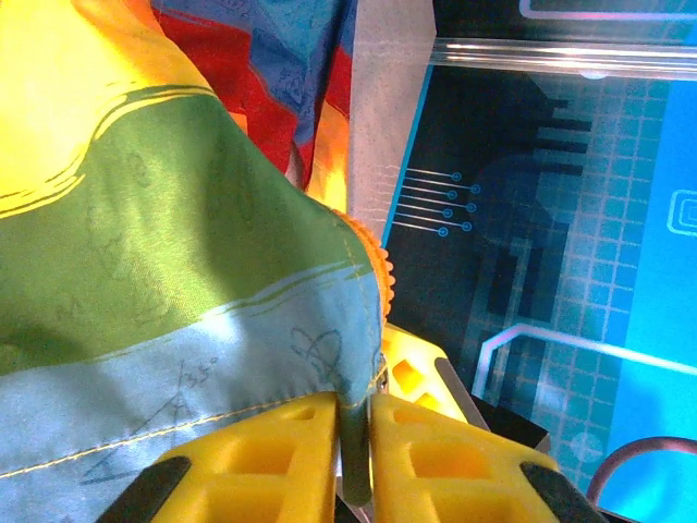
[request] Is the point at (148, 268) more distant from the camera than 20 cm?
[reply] No.
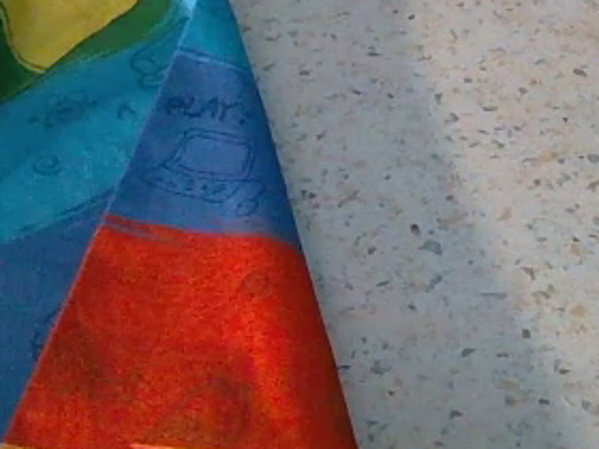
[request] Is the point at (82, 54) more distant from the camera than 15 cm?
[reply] Yes.
